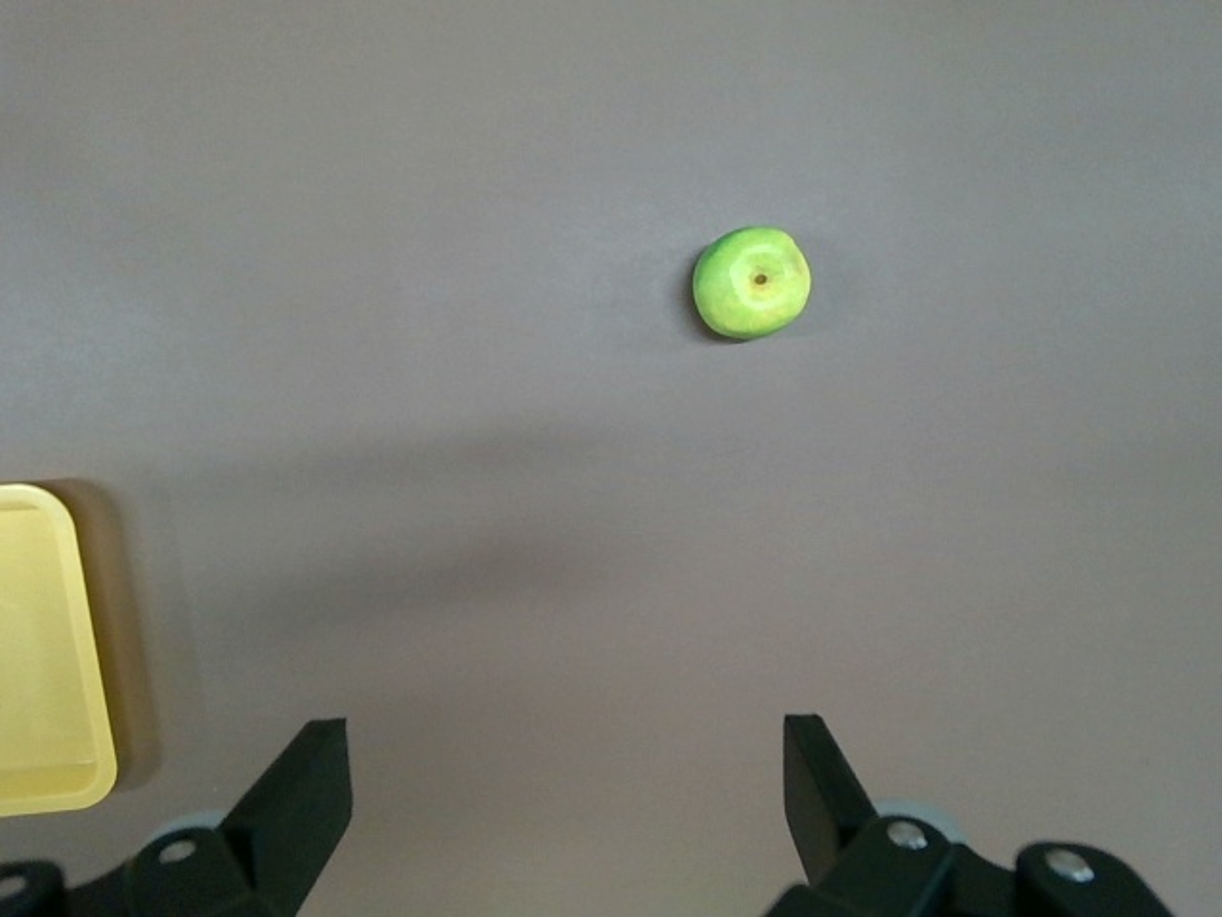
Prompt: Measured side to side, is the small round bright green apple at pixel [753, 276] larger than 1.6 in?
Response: Yes

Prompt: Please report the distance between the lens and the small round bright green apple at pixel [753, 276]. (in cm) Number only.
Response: 51.2

